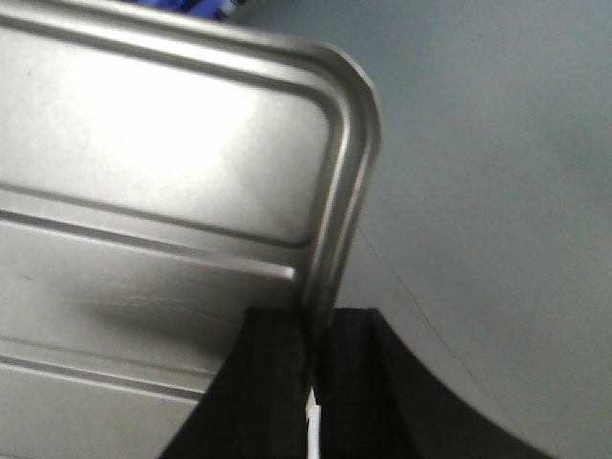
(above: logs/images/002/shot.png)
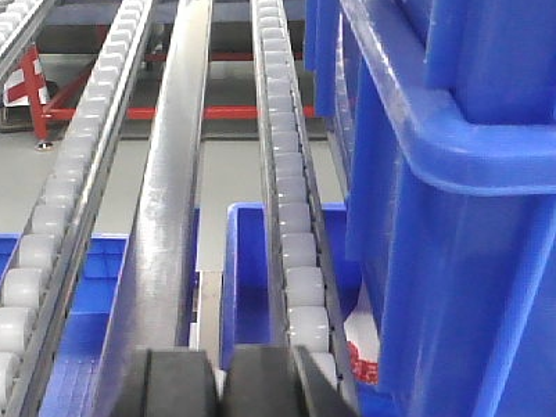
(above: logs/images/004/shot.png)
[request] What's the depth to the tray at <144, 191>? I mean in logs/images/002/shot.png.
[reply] The camera is 0.111 m from the tray at <144, 191>.
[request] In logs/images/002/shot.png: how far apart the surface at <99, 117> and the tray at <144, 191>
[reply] Approximately 0.019 m.
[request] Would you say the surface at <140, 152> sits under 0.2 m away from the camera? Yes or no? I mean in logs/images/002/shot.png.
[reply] yes
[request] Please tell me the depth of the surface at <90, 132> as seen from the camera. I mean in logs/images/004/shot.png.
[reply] It's roughly 0.611 m from the lens.
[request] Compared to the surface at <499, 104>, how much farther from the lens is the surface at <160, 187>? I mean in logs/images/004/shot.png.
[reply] Approximately 0.240 m.
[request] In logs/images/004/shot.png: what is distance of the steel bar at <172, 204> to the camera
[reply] It's about 0.465 m away.
